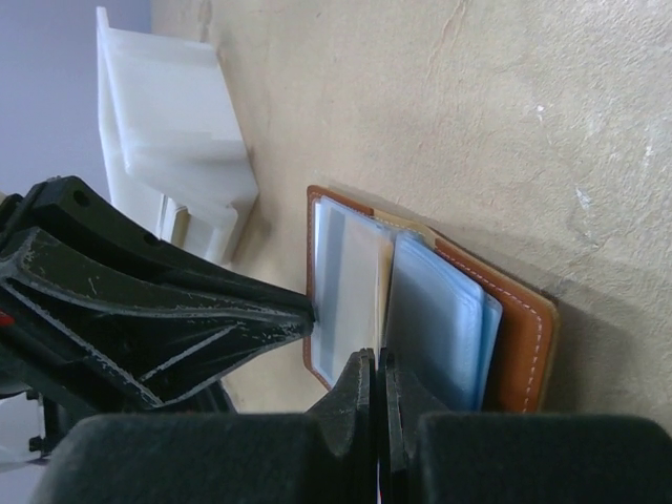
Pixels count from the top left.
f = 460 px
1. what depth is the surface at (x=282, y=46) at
Roughly 26.7 cm
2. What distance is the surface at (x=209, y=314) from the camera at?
Roughly 20.3 cm
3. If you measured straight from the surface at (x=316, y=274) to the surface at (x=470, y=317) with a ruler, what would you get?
Roughly 11.4 cm
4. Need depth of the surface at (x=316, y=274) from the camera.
Roughly 22.6 cm
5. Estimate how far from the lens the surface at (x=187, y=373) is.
Roughly 22.7 cm
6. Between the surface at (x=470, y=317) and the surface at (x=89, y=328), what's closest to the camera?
The surface at (x=470, y=317)
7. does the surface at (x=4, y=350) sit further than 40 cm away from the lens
No
